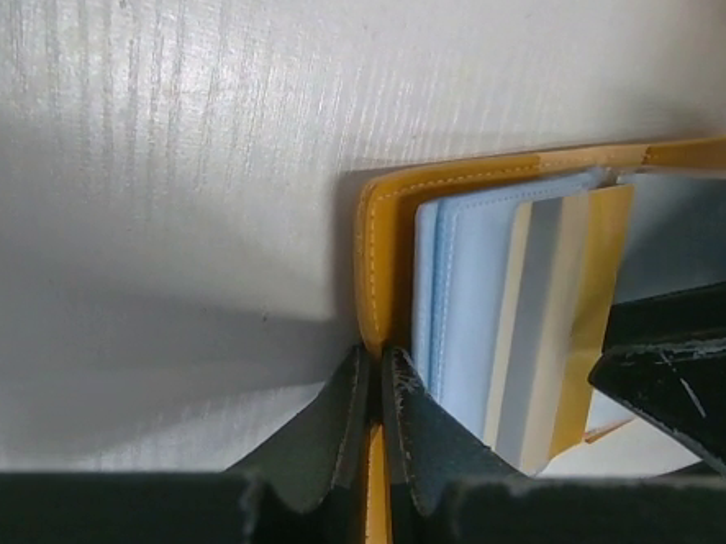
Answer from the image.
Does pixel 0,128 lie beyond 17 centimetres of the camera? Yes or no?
no
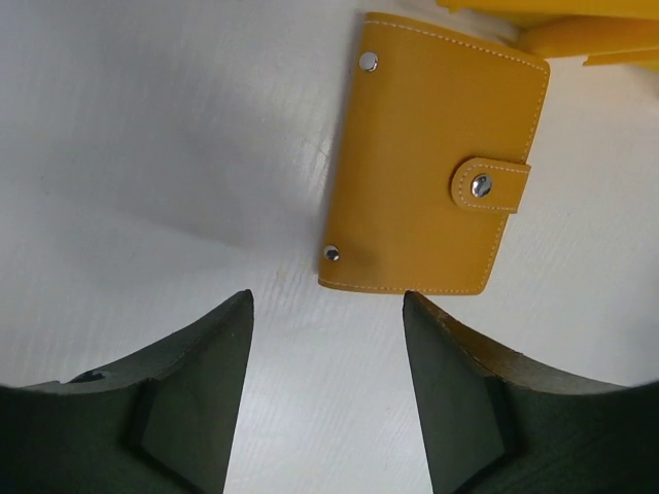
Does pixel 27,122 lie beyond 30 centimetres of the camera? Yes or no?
no
